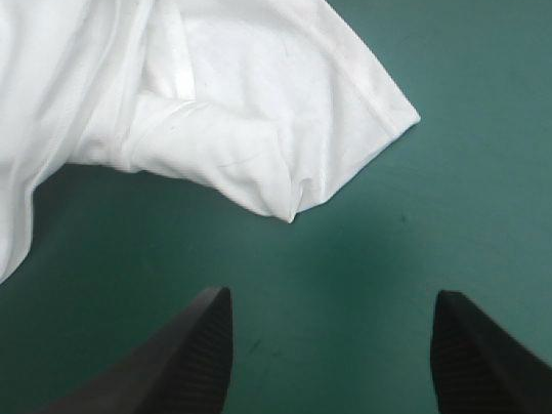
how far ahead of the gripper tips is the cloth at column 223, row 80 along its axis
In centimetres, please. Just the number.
19.8
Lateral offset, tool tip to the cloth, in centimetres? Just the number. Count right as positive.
-6.2
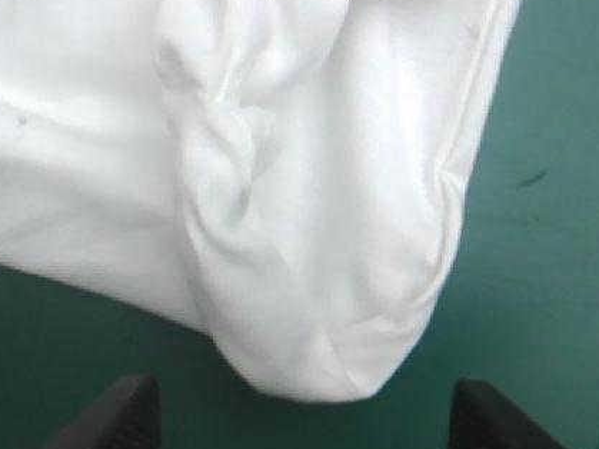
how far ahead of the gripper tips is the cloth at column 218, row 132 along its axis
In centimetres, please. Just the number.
4.3
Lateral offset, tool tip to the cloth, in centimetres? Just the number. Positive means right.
-1.8
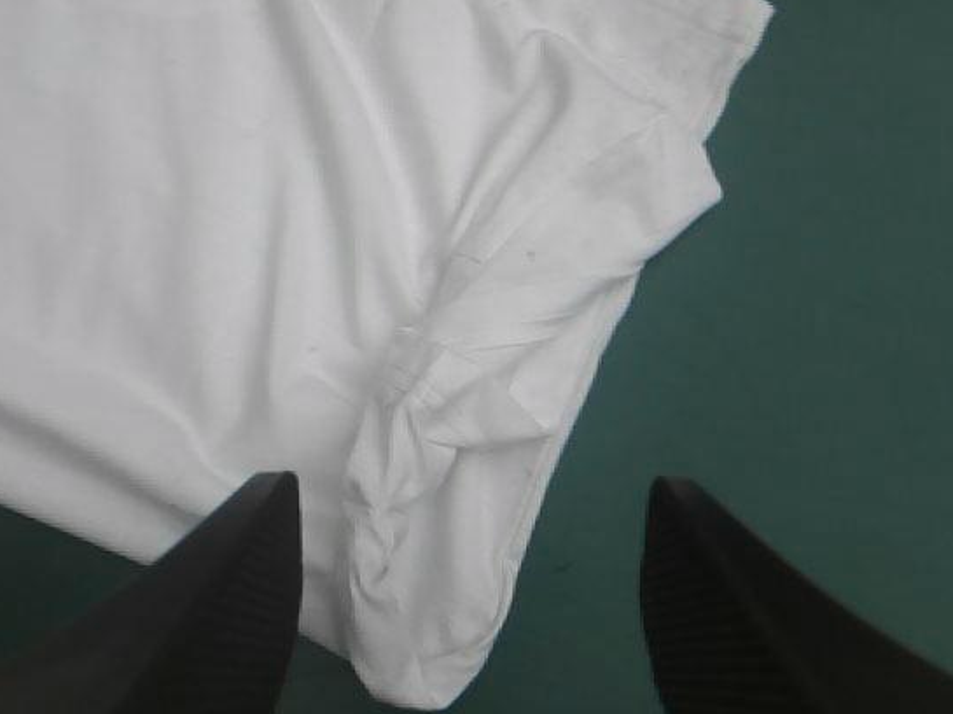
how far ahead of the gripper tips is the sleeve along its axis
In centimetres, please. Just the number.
27.6
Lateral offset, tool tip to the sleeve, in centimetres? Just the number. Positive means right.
+3.4
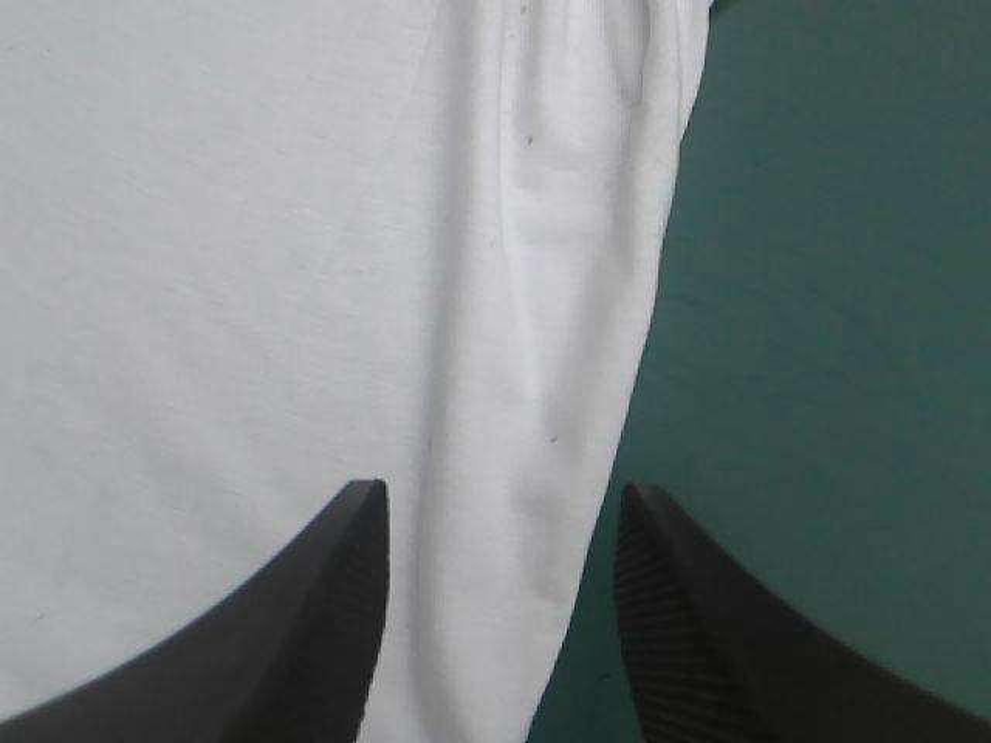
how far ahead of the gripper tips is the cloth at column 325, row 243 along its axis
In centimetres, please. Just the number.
16.6
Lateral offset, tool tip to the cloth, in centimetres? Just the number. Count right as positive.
-6.2
